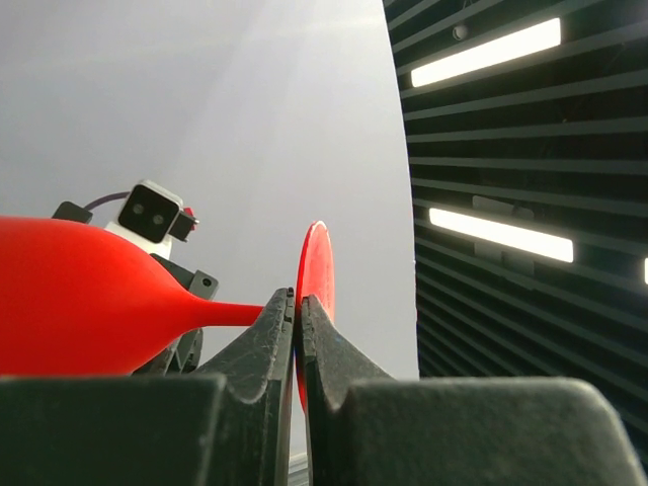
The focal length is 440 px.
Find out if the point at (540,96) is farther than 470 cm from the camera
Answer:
no
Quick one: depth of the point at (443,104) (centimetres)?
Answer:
272
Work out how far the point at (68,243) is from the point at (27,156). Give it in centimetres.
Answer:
59
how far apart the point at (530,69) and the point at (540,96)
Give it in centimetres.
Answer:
15
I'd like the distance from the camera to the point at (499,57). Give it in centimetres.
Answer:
217
